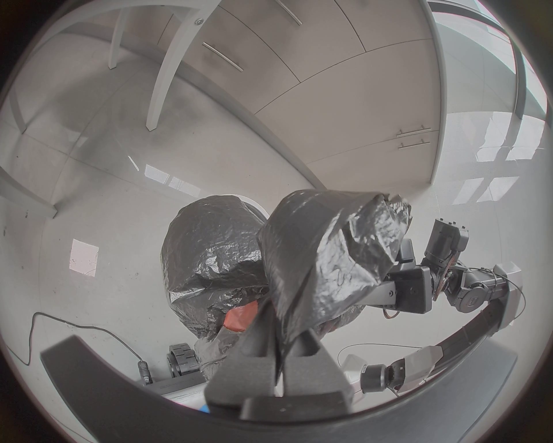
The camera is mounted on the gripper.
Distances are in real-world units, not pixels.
Please determine how far apart pixel [303, 84] and pixel [149, 141] are.
506 mm
If I'm looking through this camera, how far away is pixel [397, 127]?
417 mm
Assess if pixel [151, 223] is at a larger distance from the camera than pixel [394, 136].
no
For this image, determine the depth of pixel [212, 161].
492 mm
Can you tell how far pixel [303, 84] is from the camera?
366 mm
